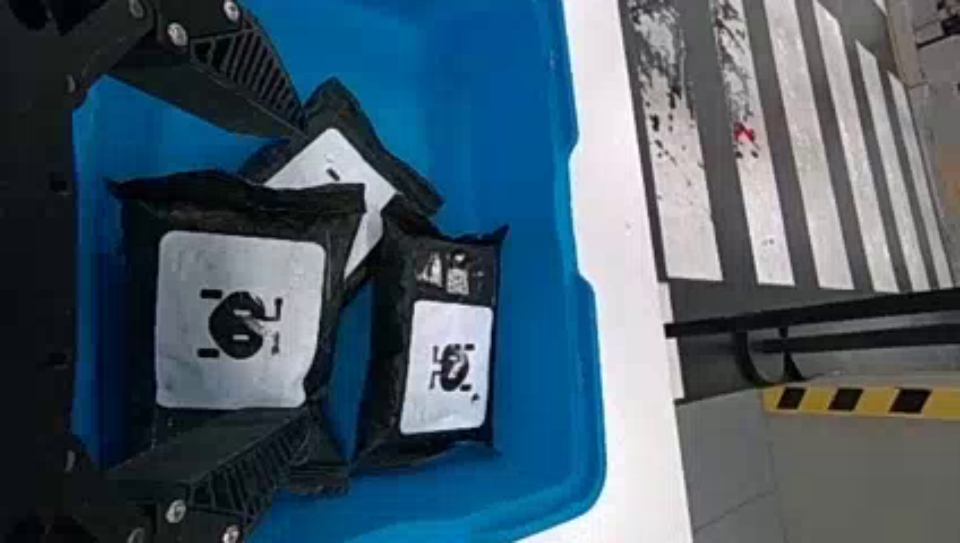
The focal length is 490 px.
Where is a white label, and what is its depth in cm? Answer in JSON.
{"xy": [238, 283], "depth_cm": 18.6}
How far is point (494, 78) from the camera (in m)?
0.322
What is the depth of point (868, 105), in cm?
410.5
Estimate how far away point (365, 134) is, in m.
0.263
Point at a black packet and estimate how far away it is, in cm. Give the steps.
Pixel: (429, 394)
Edges: (423, 463), (442, 235)
Size in pixels = sqrt((442 - 423)**2 + (463 - 235)**2) = 229 px
Physical size ~ 12.3 cm
Distance = focal length * physical size / size in pixels = 490 * 12.3 / 229 = 26.3 cm
